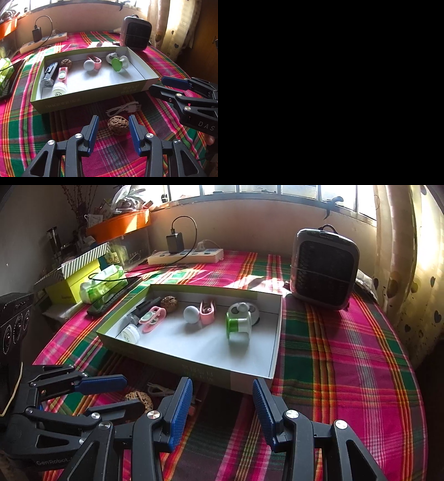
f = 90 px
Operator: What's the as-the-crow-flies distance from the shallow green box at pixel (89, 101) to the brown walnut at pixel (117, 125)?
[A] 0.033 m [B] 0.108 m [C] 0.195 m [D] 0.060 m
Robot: [D]
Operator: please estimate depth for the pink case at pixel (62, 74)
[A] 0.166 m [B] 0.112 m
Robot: [A]
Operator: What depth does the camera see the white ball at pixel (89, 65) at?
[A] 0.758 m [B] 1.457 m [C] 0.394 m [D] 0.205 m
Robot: [D]
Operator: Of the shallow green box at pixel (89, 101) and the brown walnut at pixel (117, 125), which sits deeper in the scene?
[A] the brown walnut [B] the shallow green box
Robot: [B]
